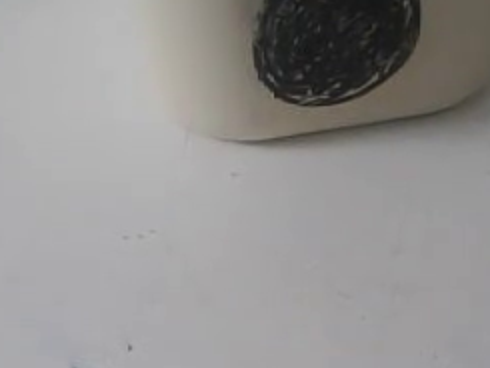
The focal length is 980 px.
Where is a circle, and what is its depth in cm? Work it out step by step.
Position in the image: (337, 31)
Endpoints: (254, 57), (420, 6)
Apparent size = √((420 − 254)² + (57 − 6)²) = 174 px
Actual size ≈ 6.7 cm
Depth = focal length × actual size ÷ apparent size = 980 × 6.7 ÷ 174 = 37.7 cm
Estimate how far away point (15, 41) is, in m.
0.495
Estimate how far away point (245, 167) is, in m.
0.405
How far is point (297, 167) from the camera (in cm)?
40.4
